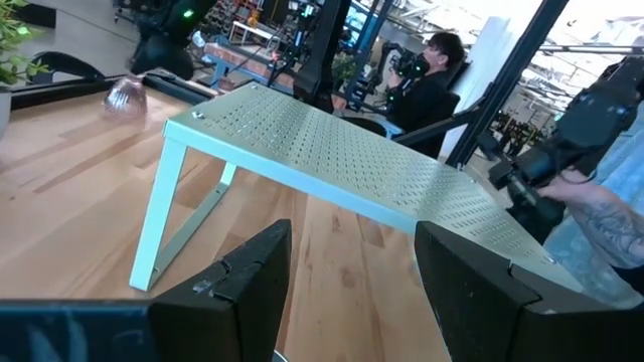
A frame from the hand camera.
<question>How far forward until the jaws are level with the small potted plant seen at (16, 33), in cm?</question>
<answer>The small potted plant seen at (16, 33): 22.4 cm.</answer>
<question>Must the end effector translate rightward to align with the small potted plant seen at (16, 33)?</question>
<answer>No</answer>
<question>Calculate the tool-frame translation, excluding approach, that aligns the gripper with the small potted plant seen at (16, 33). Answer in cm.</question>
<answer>It's 28.9 cm left and 8.3 cm up.</answer>
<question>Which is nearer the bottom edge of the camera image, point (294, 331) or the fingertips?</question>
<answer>Point (294, 331) is closer to the bottom edge than the fingertips.</answer>
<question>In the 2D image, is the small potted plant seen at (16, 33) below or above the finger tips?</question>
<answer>The small potted plant seen at (16, 33) appears above the finger tips in the 2D image.</answer>
